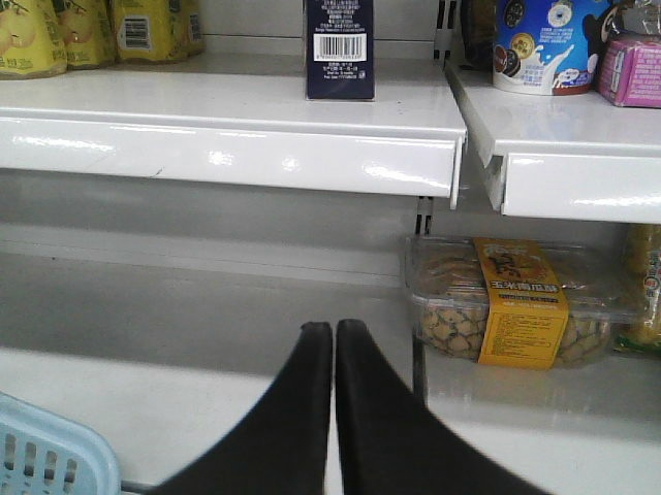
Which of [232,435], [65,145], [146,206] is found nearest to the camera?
[232,435]

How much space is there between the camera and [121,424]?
0.474 m

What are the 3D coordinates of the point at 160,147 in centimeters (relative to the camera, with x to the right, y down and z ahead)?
(-9.1, -4.4, 27.5)

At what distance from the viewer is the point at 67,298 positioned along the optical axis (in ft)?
2.202

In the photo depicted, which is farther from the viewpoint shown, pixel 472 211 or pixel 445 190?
pixel 472 211

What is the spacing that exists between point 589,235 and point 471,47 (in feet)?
0.961

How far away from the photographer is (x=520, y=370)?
0.542 m

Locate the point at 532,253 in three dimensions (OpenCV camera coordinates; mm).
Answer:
(230, 26, 585)

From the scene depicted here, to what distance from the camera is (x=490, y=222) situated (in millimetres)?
637

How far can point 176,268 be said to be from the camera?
738 mm

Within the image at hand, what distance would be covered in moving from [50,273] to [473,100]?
2.125 feet

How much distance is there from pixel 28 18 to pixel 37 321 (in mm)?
391

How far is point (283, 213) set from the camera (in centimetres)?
67.8

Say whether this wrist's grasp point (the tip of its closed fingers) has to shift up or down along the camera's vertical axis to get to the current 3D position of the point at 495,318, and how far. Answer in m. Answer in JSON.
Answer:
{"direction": "down", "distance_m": 0.056}

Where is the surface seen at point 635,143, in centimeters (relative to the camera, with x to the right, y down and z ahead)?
(13.7, -3.9, 23.2)

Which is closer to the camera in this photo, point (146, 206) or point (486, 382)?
point (486, 382)

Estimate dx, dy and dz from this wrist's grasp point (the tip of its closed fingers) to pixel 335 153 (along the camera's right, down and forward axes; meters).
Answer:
(0.002, -0.070, 0.142)

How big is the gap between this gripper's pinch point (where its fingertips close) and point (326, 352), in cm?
2.2

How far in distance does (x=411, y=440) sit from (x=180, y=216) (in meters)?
0.671

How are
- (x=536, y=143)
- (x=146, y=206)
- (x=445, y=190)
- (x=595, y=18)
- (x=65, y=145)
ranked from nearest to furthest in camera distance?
(x=536, y=143) → (x=445, y=190) → (x=65, y=145) → (x=595, y=18) → (x=146, y=206)

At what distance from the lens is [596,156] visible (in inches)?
8.93

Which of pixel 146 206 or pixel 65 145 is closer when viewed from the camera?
pixel 65 145

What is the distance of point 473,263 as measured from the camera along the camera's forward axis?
1.871ft

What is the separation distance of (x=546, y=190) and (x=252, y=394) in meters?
0.376

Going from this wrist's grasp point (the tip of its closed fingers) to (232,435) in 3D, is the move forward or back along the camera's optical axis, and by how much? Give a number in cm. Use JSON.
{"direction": "back", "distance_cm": 4.9}

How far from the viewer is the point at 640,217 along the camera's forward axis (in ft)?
0.747

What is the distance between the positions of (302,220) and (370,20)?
15.53 inches
